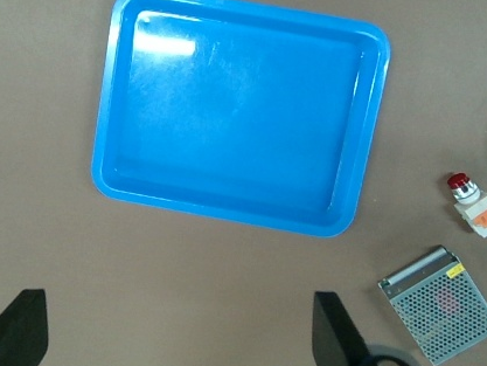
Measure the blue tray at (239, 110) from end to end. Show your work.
Physical span ≈ 33.0 cm
Edge pixels: (102, 85), (371, 134)
Span in the image = √((371 - 102)² + (134 - 85)²) = 273 px
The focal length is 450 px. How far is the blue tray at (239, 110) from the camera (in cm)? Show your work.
Depth = focal length · physical span / span in the image = 450 · 33.0 / 273 = 54.4 cm
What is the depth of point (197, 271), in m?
0.608
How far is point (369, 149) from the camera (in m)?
0.572
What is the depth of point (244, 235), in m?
0.597
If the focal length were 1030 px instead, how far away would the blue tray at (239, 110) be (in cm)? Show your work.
Depth = focal length · physical span / span in the image = 1030 · 33.0 / 273 = 124.5 cm
